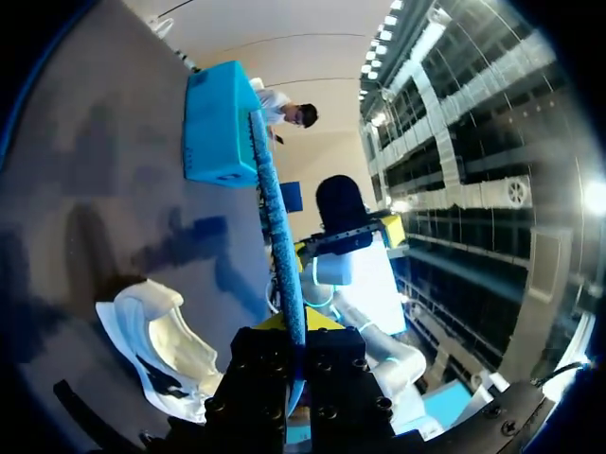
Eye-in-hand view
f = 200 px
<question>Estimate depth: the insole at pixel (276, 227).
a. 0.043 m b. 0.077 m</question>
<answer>b. 0.077 m</answer>
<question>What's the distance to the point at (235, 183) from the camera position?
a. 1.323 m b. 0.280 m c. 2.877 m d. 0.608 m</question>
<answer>d. 0.608 m</answer>
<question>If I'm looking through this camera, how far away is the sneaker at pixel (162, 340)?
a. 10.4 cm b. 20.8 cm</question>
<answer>b. 20.8 cm</answer>
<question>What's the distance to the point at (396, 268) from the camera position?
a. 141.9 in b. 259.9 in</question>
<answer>b. 259.9 in</answer>
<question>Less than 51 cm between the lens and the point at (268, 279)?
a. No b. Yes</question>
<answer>a. No</answer>
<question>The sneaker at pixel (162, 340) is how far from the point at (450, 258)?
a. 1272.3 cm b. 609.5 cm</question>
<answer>b. 609.5 cm</answer>
